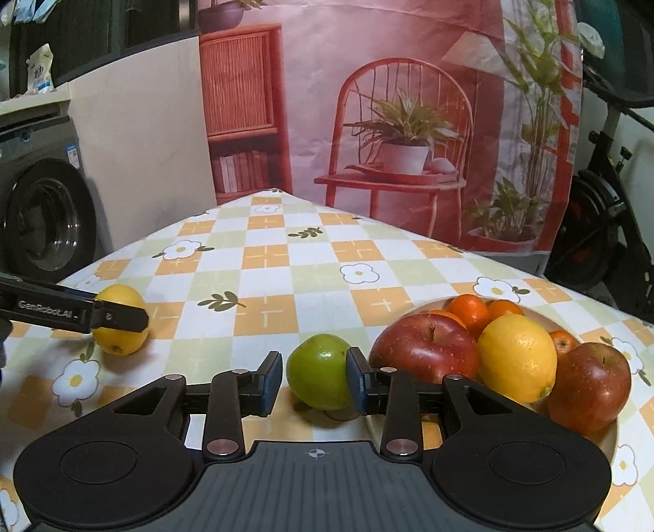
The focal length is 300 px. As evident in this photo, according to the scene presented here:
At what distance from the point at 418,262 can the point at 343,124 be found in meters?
0.53

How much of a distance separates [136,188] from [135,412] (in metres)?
1.23

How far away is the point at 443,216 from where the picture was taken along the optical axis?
86.5 centimetres

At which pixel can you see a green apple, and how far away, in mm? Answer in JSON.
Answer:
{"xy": [319, 370], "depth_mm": 157}

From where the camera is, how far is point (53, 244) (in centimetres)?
86.3

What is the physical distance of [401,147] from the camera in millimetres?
747

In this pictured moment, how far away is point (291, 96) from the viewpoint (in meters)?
0.65

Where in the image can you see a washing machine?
(45, 217)

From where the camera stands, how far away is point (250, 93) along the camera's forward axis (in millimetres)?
637

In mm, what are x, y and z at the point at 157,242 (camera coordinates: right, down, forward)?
(-231, -64, 410)

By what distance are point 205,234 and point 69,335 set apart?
243mm

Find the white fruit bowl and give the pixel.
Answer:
[605, 434]

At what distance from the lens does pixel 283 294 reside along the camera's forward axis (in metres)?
0.30

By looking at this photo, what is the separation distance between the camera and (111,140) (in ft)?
2.94

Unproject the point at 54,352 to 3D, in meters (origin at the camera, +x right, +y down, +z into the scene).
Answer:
(-0.261, 0.068, 0.220)

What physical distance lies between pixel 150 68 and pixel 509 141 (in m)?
1.25

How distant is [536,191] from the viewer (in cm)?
81.6

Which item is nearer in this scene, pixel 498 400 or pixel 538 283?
pixel 498 400

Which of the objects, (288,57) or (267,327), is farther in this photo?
(288,57)

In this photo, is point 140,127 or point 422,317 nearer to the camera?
point 422,317
